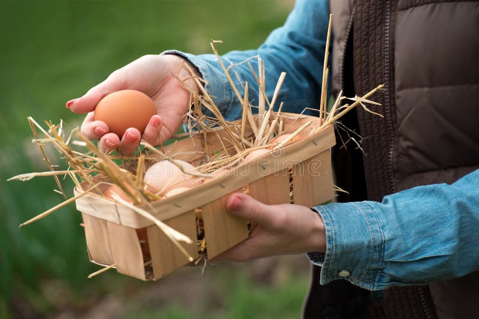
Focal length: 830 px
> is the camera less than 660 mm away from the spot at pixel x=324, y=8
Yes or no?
No
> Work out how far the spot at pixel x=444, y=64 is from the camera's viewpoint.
814 mm
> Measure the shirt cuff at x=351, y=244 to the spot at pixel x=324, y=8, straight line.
325 mm
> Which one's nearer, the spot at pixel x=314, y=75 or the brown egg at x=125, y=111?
The brown egg at x=125, y=111
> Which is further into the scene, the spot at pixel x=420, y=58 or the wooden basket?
The spot at pixel x=420, y=58
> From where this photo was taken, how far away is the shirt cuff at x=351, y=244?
754 mm
